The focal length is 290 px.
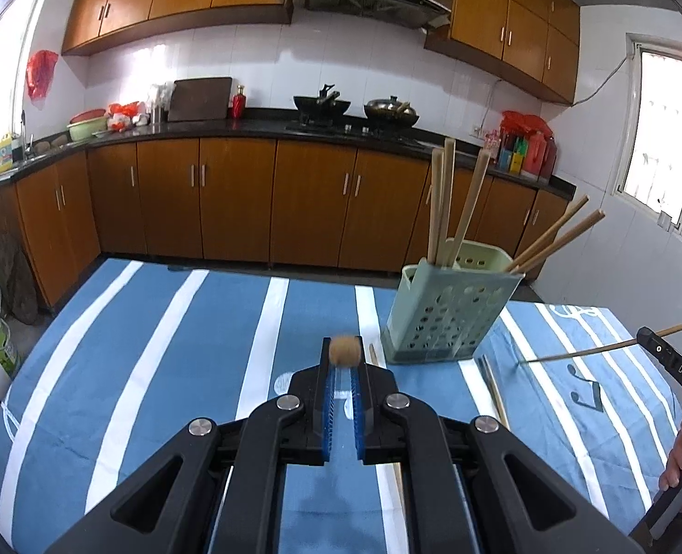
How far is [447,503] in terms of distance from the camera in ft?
0.13

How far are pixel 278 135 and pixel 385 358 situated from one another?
117.5 cm

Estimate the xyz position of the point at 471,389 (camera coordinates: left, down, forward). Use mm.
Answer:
(-163, 140, 310)

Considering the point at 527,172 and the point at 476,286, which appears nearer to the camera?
the point at 476,286

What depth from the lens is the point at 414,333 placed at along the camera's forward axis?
0.31 meters

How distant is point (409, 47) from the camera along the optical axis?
1407 mm

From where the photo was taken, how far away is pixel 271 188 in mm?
1318

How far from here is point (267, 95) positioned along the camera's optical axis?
4.970 ft

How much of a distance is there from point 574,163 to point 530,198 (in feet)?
1.90

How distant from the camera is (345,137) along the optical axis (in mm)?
1237

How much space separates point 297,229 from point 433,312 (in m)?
1.24

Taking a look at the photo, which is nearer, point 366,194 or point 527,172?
point 366,194

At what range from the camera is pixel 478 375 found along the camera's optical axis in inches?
13.00

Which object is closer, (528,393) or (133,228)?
(528,393)

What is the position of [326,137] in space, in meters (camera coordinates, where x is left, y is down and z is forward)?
(0.066, -0.645, 1.215)

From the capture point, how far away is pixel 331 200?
54.68 inches

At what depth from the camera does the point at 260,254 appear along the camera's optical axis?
1.52 meters

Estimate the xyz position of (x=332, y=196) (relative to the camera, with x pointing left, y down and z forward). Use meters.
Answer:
(0.043, -0.399, 1.379)

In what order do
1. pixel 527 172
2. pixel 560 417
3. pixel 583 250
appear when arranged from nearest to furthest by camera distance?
pixel 560 417
pixel 583 250
pixel 527 172

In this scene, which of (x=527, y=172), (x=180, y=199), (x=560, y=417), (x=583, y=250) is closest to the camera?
(x=560, y=417)

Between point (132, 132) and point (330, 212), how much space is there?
1272 mm

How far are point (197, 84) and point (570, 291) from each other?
2.85 metres

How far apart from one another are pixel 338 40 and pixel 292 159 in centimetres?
97.8
